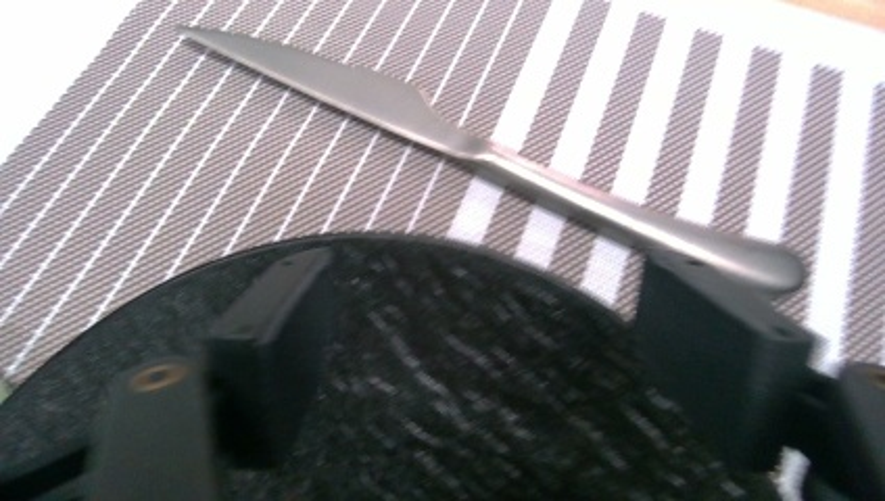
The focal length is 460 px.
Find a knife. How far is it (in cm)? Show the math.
Location: (385, 101)
Edge pixels: (207, 29), (798, 286)
Apparent size = √((798 − 207)² + (286 − 29)²) = 644 px
Real size ≈ 22.3 cm
Depth = focal length × real size / apparent size = 460 × 22.3 / 644 = 15.9 cm
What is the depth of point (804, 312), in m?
0.139
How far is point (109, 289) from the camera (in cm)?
14.1
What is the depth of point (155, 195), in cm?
15.1
